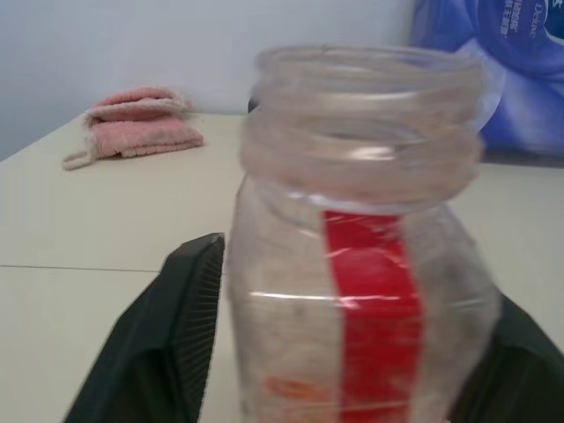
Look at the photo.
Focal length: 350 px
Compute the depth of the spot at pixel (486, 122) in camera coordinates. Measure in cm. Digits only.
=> 40.6
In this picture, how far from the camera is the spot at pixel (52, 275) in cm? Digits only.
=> 22.9
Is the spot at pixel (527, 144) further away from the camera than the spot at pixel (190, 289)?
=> Yep.
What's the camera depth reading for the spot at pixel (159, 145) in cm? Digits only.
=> 41.6
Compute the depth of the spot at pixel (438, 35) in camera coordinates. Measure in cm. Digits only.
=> 39.6
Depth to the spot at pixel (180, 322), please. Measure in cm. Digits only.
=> 6.2
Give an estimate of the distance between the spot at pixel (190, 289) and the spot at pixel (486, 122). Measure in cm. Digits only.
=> 44.1
